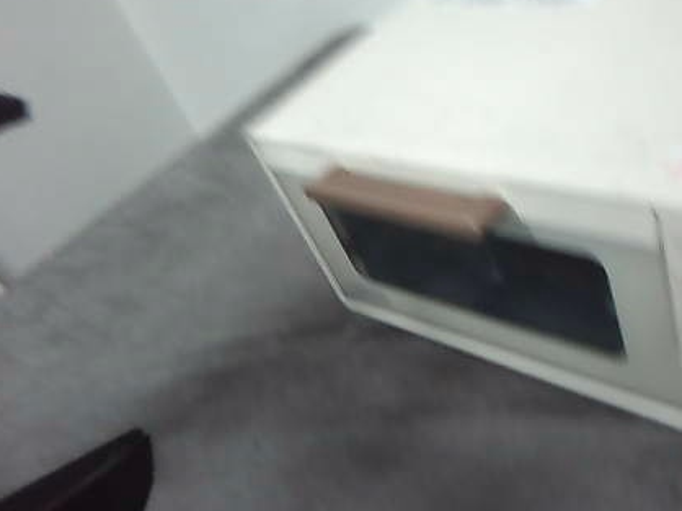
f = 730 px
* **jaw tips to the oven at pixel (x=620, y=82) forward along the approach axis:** 294 mm
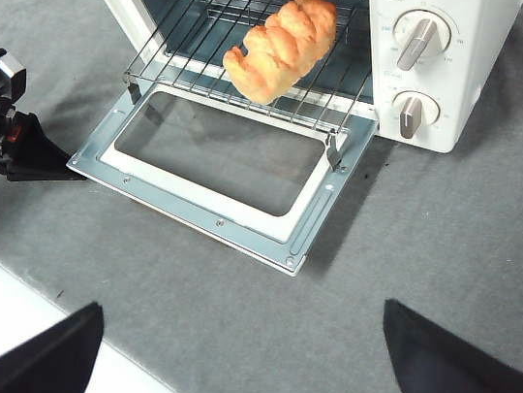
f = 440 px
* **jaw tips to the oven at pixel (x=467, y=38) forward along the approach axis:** 187 mm
